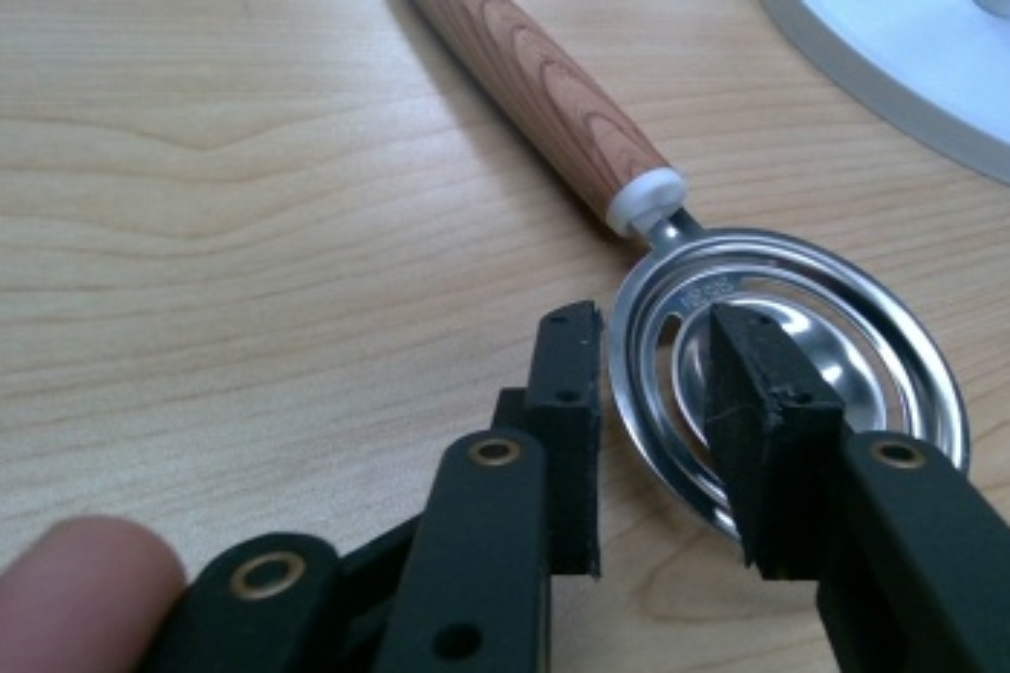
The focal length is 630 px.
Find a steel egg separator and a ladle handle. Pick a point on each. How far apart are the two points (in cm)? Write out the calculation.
Steel egg separator: at (751, 267), depth ≈ 13.8 cm
Ladle handle: at (555, 102), depth ≈ 14.1 cm
Gap in the image plane ≈ 5.7 cm
Depth gap = 14.1 − 13.8 = 0.3 cm
Straight-line distance = √(gap in the image plane² + depth gap²) = √(5.7² + 0.3²) = 5.7 cm
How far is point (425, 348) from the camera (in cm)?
12.1
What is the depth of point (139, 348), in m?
0.108
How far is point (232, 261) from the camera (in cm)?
12.1
